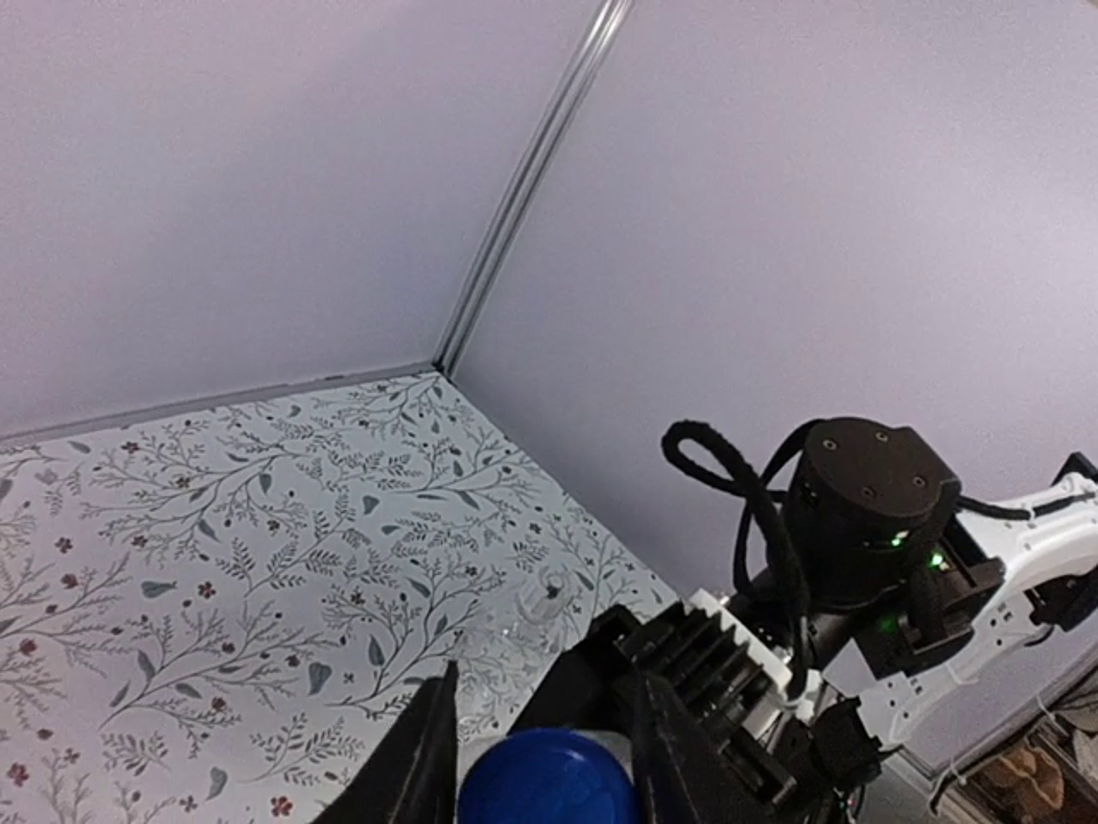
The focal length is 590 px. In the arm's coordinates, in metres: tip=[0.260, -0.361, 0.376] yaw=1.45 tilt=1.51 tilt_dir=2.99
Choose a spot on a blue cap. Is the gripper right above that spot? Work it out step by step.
Blue cap: at (542, 776)
Spot straight below the gripper: below the image
Error right in the image: about 0.000 m
Error up in the image: about -0.014 m (measured parallel to the ground, though from here the point appears above the landing spot)
Image right, in the arm's axes = (cos(yaw), sin(yaw)) = (cos(1.45), sin(1.45)) = (0.121, 0.993)
Image up, in the arm's axes = (-sin(yaw), cos(yaw)) = (-0.993, 0.121)
Move = error right * image right + error up * image up = 0.000 * (0.121, 0.993) + (-0.014) * (-0.993, 0.121) = (0.014, -0.002) m
Target = tip + move = (0.260, -0.361) + (0.014, -0.002) = (0.274, -0.363) m
Length of the move = sqrt(0.014^2 + (-0.002)^2) = 0.014 m
Lined up (within 0.02 m)? 0.014 < 0.02, so yes
